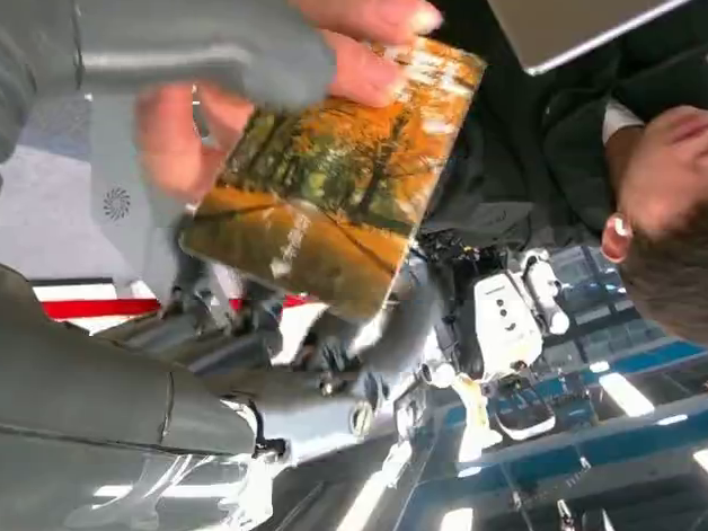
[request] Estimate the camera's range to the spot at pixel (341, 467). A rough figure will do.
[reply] 500 cm or so.
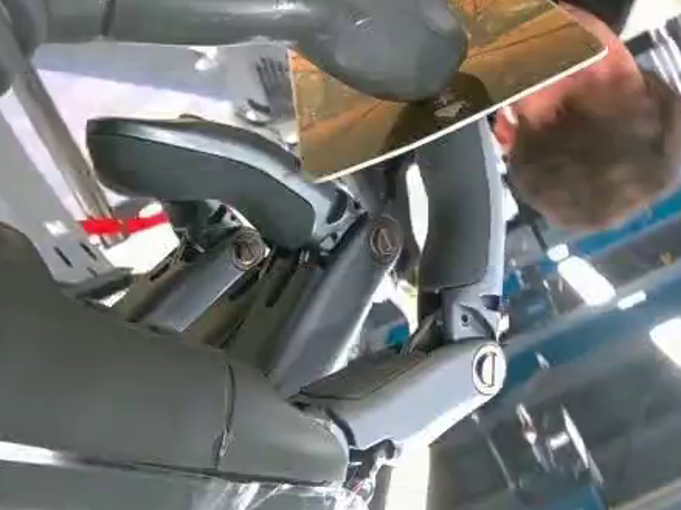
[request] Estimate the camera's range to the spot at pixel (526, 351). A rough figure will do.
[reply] 413 cm or so.
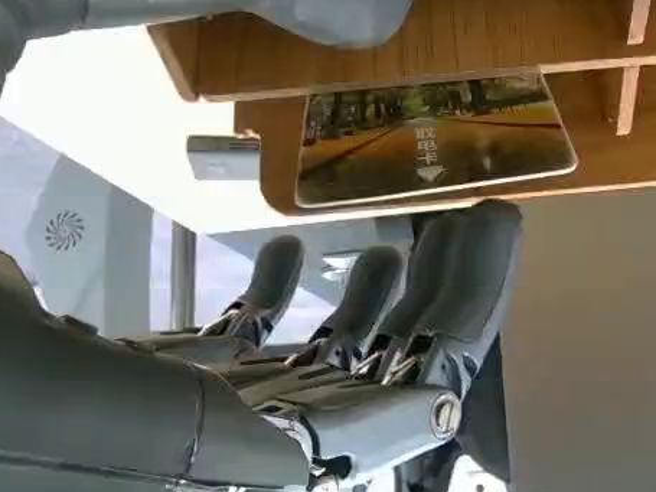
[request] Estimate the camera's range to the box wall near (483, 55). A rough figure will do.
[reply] 13 cm or so.
